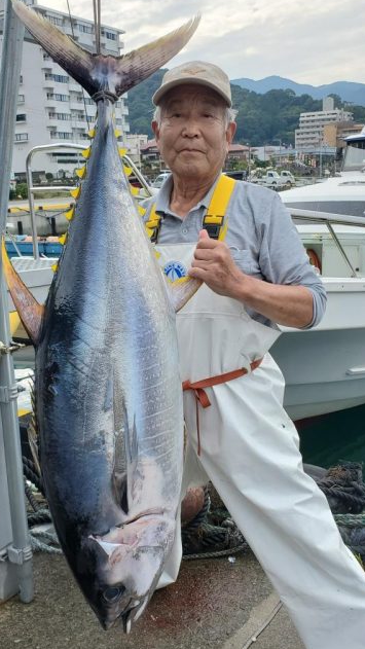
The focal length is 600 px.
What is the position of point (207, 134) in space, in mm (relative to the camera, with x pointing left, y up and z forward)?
(-80, 615, 1966)

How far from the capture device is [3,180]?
1.84 m

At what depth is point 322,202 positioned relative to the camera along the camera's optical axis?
25.3ft

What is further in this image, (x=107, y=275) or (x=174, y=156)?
(x=174, y=156)

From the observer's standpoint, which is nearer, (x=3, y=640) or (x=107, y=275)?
(x=107, y=275)

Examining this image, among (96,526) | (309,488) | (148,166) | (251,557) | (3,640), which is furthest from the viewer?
(148,166)

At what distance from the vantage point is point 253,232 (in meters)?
1.98

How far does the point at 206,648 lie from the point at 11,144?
1903 millimetres

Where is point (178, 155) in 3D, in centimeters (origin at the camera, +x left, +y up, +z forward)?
(1, 55, 197)

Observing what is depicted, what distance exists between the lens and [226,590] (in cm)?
258

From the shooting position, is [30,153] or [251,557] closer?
[251,557]

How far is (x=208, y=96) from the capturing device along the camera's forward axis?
1.97 m

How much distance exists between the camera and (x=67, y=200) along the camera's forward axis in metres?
31.7

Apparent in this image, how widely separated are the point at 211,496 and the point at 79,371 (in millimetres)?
2302

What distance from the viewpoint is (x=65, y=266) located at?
1.60 meters

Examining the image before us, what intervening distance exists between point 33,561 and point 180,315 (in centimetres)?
163

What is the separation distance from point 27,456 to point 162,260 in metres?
2.14

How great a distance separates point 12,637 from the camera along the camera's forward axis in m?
2.30

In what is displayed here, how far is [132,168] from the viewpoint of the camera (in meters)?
3.13

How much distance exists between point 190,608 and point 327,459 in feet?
14.7

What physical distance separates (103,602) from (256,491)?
68 centimetres

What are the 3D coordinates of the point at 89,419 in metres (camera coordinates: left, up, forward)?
(0.22, -0.22, 1.41)

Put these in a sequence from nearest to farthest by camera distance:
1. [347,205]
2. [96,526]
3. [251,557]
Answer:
[96,526] → [251,557] → [347,205]
